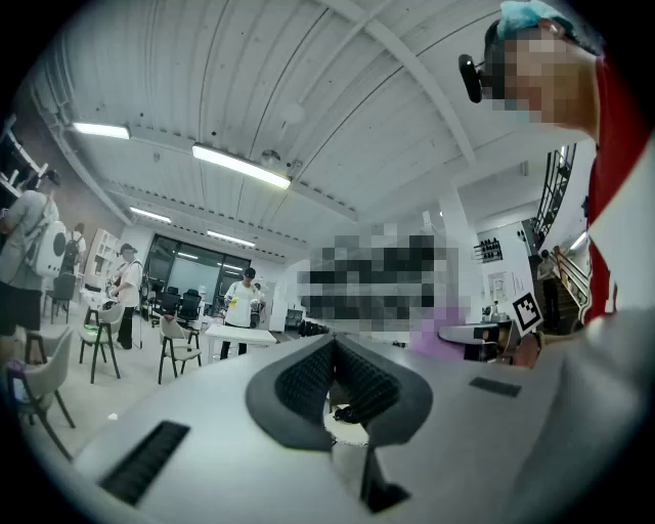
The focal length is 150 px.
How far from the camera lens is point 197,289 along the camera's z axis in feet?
13.07

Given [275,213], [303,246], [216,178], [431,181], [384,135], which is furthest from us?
[303,246]

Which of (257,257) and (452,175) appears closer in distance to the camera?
(452,175)

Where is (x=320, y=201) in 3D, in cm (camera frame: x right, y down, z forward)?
(-15.0, -90.2, 227.7)

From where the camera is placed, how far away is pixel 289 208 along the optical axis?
2.77 metres

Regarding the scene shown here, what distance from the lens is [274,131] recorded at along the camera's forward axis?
4.460 ft

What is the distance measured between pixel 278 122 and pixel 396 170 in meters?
1.52

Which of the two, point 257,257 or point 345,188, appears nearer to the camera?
point 345,188

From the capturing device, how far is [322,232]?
3620mm

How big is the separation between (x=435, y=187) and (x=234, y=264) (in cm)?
574.3

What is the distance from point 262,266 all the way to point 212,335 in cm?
399.7

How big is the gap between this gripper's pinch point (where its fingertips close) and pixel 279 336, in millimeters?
4850

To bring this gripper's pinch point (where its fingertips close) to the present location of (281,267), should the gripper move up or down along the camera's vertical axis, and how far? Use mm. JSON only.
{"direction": "down", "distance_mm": 232}

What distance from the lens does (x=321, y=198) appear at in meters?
2.31

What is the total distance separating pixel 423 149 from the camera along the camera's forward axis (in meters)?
1.41

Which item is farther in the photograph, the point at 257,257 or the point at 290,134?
the point at 257,257

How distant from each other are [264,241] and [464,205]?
176.51 inches

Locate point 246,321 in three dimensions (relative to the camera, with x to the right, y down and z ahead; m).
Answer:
(-1.287, 0.948, 2.090)

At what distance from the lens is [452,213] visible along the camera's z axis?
1.47 m

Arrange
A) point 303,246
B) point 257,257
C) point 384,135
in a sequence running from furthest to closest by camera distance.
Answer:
point 257,257 > point 303,246 > point 384,135

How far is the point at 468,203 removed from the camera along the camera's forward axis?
1331 mm

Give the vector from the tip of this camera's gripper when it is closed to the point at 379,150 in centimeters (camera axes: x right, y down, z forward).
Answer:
(55.6, -132.4, 142.8)

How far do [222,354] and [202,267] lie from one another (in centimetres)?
366.0

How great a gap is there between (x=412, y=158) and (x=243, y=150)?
212.2 cm

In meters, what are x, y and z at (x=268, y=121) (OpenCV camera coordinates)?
(-0.653, -1.463, 1.236)

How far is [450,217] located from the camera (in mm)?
1485

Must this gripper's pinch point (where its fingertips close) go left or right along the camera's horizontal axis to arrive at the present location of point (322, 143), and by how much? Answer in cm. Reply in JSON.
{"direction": "left", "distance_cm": 9.6}
